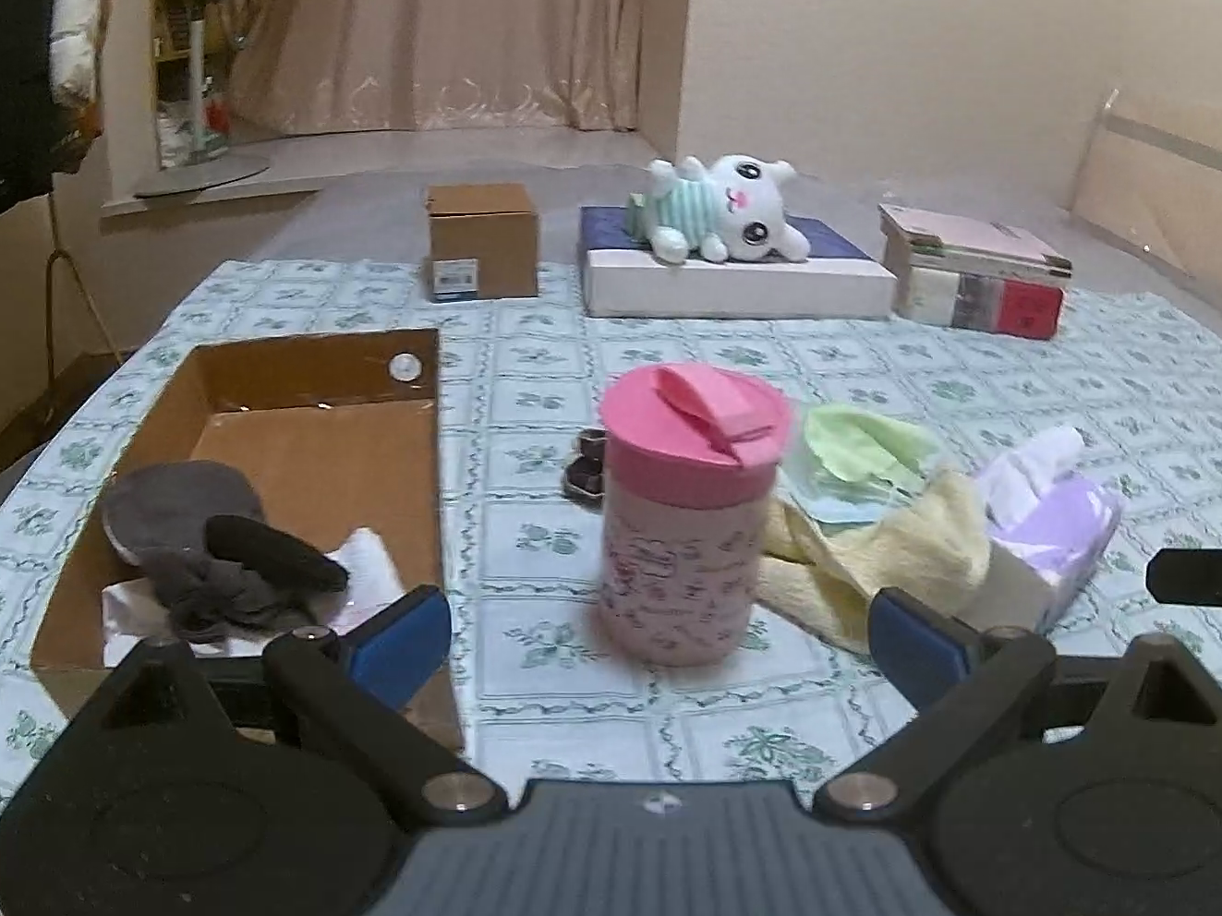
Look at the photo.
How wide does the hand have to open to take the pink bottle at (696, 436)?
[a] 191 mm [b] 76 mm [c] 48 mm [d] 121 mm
b

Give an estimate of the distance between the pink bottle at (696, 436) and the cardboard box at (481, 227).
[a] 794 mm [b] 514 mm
b

